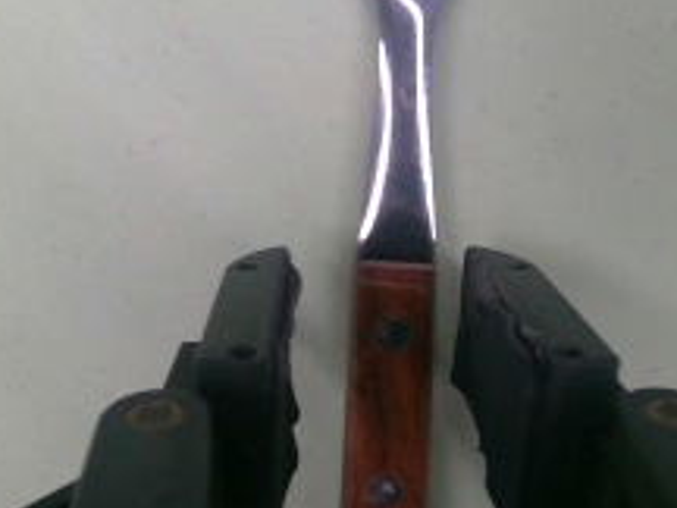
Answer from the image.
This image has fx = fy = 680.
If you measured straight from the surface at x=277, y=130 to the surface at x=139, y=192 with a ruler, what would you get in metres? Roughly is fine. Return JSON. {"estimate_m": 0.03}
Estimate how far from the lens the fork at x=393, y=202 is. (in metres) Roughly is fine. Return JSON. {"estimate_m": 0.11}
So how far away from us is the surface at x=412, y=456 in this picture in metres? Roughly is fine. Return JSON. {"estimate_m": 0.10}
